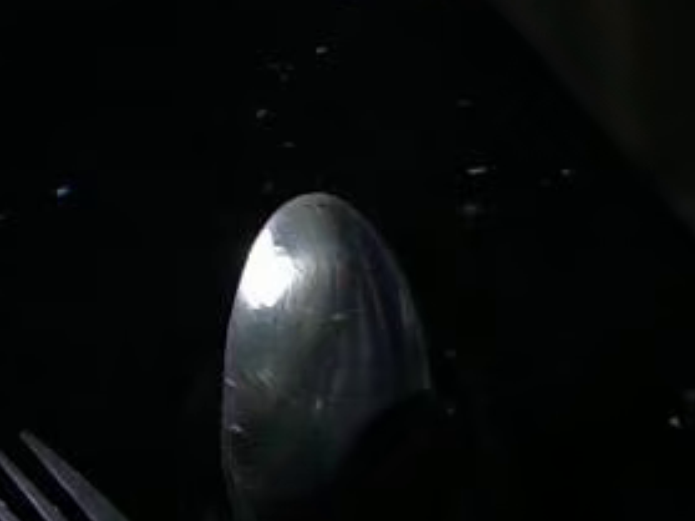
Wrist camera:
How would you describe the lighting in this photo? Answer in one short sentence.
The scene is very dark, with one bright glare near the middle.
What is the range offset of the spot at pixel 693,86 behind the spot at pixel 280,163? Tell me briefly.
14.1 cm, approximately.
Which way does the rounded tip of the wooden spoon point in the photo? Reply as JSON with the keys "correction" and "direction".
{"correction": "The spoon looks like shiny metal, not wood.", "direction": "up"}
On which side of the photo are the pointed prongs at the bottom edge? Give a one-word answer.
Left
